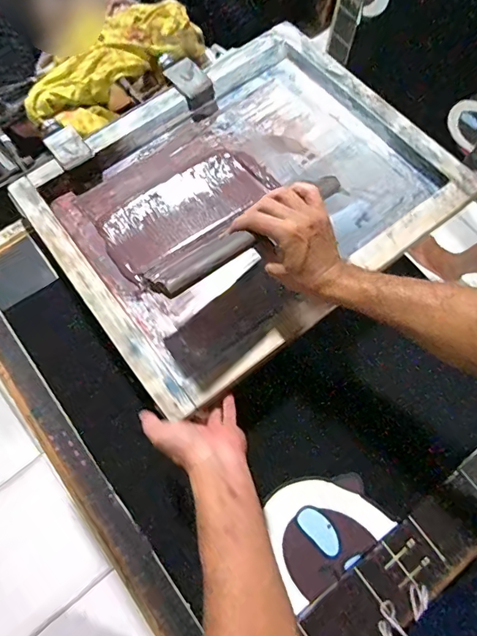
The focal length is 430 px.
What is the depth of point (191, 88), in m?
0.72
